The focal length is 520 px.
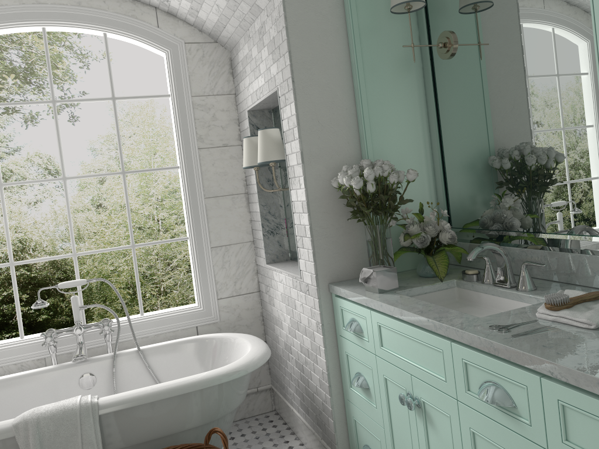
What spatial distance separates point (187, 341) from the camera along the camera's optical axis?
345 cm

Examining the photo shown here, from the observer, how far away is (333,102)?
284 centimetres

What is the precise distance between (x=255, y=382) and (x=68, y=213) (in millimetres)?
1823

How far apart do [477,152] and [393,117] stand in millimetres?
509

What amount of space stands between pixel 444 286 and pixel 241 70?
208 centimetres

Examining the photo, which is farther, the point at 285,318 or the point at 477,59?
the point at 285,318

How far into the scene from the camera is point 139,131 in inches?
336

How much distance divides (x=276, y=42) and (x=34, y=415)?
223 cm

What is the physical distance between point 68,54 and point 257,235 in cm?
606

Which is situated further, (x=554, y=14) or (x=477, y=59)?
(x=477, y=59)

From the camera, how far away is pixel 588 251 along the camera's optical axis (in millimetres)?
2080

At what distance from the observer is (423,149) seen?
296cm

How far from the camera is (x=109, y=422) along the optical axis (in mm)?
2576

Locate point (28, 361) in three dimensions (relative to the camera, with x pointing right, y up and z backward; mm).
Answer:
(-1770, -1034, -3383)

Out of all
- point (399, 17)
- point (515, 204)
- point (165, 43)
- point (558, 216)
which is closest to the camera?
point (558, 216)

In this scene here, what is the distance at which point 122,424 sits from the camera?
2.60 m

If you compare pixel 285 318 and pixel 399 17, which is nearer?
pixel 399 17

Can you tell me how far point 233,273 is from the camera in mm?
3862

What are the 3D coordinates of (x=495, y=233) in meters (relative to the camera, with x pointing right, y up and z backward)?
(0.97, -0.15, -2.57)

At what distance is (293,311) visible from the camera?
3.21 meters

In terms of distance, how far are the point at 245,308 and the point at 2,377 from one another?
5.27 feet

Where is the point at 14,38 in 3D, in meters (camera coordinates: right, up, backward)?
(-4.35, 2.51, -7.91)

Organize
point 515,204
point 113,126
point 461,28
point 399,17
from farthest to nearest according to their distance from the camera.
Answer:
point 113,126 → point 399,17 → point 461,28 → point 515,204
